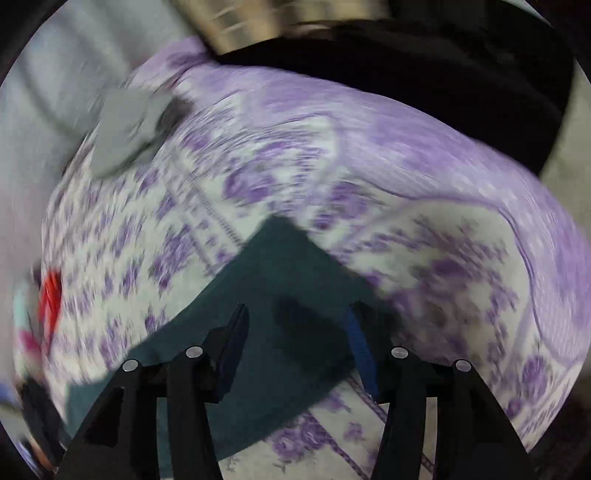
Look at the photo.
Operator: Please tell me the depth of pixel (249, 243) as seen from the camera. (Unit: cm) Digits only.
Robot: 17.5
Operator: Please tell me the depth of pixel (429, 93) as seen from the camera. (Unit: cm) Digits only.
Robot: 14.8
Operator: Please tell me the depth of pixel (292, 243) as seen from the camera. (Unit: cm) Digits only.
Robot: 16.1
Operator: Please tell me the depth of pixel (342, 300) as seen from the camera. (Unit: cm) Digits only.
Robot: 13.3
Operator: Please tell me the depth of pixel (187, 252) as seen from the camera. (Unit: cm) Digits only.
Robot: 19.8
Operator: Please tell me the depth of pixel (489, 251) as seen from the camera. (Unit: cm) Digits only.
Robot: 10.8
